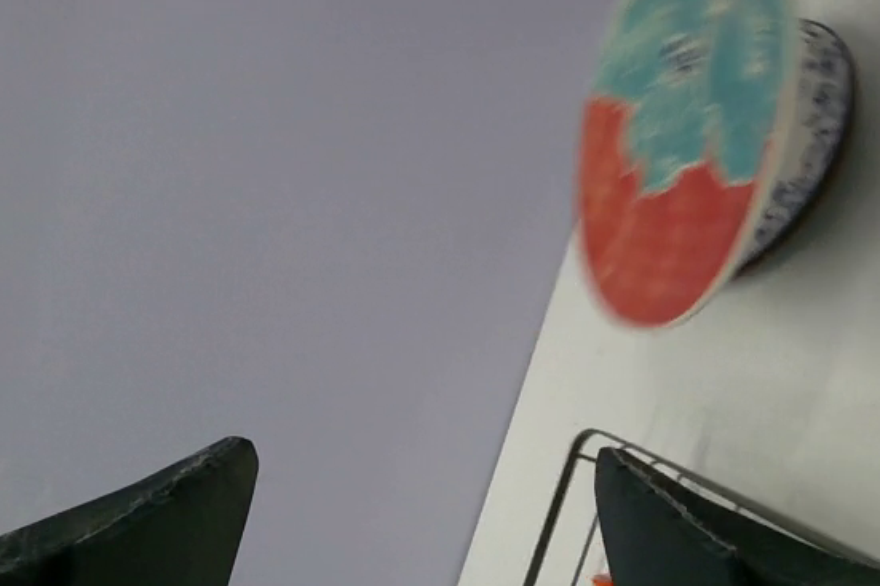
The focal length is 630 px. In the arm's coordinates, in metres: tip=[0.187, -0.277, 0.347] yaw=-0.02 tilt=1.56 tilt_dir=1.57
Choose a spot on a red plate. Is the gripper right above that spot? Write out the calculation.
Red plate: pixel (674, 155)
Going straight down, the gripper lands: right of the picture
Error right in the picture ≈ -0.008 m
Error up in the picture ≈ 0.269 m
Picture right, in the arm's axes = (cos(yaw), sin(yaw)) = (cos(-0.02), sin(-0.02)) = (1.000, -0.020)
Picture up, in the arm's axes = (-sin(yaw), cos(yaw)) = (0.020, 1.000)
Move = error right × picture right + error up × picture up = -0.008 × (1.000, -0.020) + 0.269 × (0.020, 1.000) = (-0.003, 0.269) m
Target = tip + move = (0.187, -0.277) + (-0.003, 0.269) = (0.184, -0.008) m
Distance to move = √((-0.003)² + 0.269²) = 0.269 m
Lined up (within 0.02 m)? 0.269 ≥ 0.02, so no
